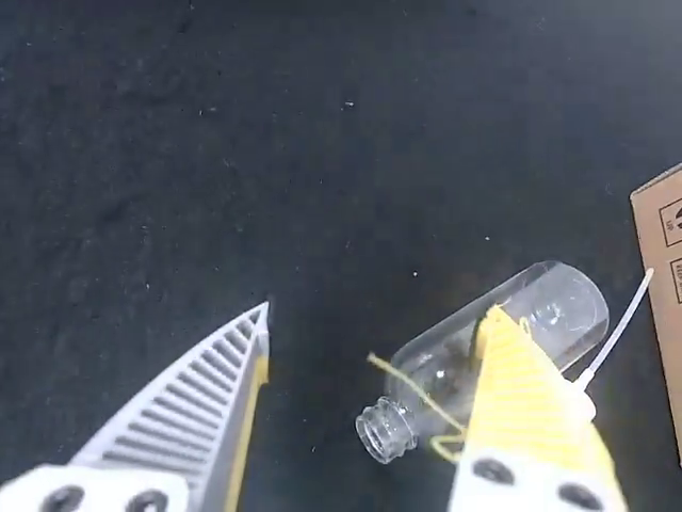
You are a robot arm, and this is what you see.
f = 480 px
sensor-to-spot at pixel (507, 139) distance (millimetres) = 266
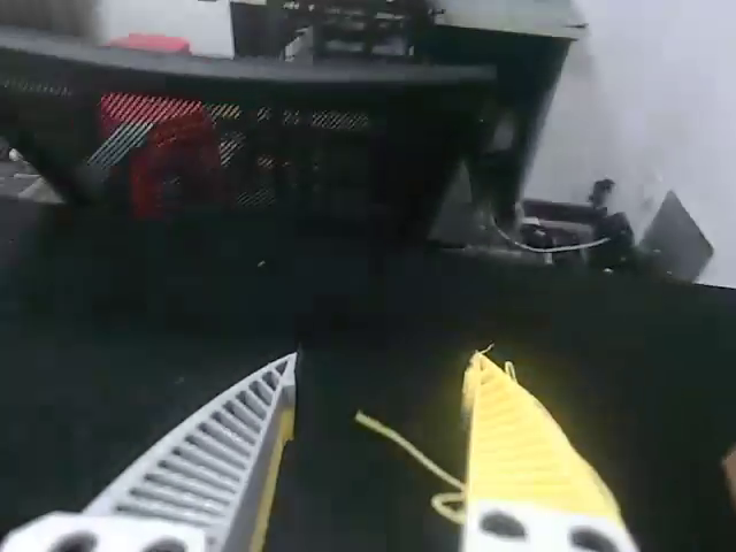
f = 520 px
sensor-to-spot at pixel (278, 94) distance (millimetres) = 468
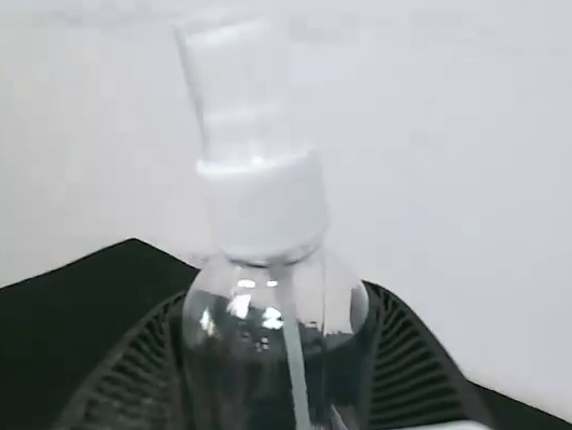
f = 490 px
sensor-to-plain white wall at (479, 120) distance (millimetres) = 310
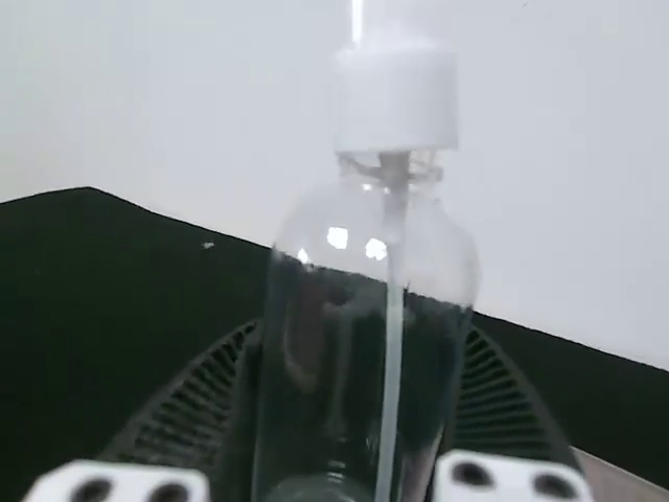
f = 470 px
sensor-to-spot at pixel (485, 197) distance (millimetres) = 277
